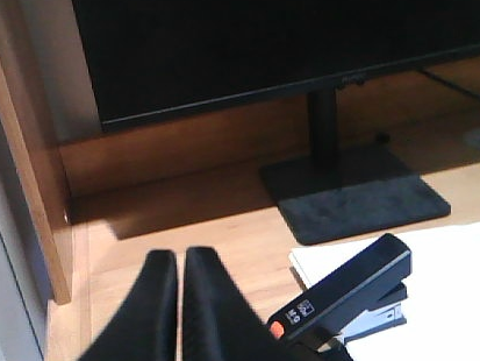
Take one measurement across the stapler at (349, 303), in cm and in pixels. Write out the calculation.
Real size ~ 6.2 cm
Endpoints: (328, 275), (372, 333)
Size in pixels = sqrt((372 - 328)**2 + (333 - 275)**2) = 73 px
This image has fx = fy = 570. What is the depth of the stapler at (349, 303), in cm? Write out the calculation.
Distance = focal length * real size / size in pixels = 570 * 6.2 / 73 = 48.4 cm
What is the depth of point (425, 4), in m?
0.582
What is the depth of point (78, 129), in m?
0.788
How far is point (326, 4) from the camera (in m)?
0.571
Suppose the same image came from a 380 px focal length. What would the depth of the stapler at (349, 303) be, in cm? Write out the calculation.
Distance = focal length * real size / size in pixels = 380 * 6.2 / 73 = 32.3 cm
